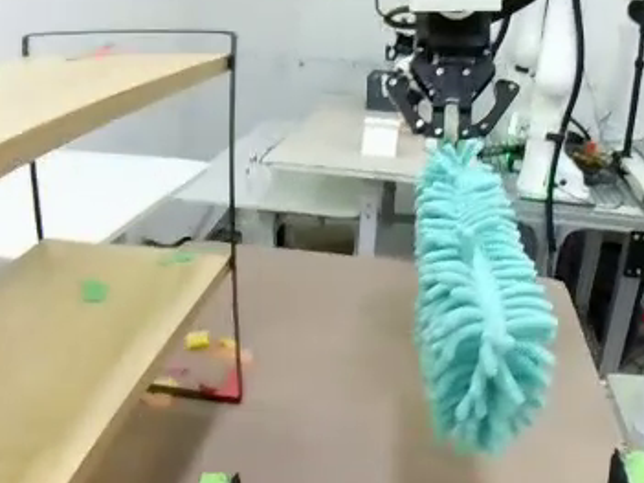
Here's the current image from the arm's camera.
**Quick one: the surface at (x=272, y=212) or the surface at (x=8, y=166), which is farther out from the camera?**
The surface at (x=272, y=212).

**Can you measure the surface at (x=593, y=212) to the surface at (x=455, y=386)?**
Approx. 1.56 m.

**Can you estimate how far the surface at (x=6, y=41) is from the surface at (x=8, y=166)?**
Approx. 1.91 m.

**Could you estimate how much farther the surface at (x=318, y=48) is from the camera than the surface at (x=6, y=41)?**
Approx. 1.41 m.

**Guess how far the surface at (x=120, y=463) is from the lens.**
Approx. 0.56 m.

